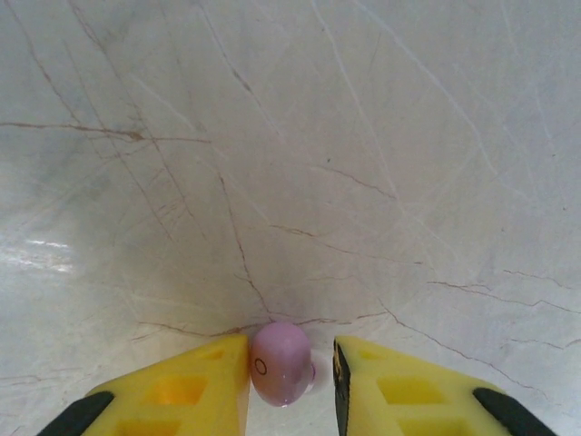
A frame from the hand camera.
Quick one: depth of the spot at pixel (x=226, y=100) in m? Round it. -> 0.07
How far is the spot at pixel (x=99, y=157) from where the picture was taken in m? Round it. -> 0.07
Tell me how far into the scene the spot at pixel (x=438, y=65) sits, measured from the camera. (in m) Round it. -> 0.08
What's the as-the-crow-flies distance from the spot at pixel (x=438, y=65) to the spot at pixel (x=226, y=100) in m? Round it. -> 0.05
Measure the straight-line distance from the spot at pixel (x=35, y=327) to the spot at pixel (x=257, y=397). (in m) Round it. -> 0.06
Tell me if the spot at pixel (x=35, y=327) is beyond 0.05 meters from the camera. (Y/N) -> Y
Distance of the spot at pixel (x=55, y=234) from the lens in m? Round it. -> 0.07
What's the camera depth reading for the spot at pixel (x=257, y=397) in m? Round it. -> 0.10
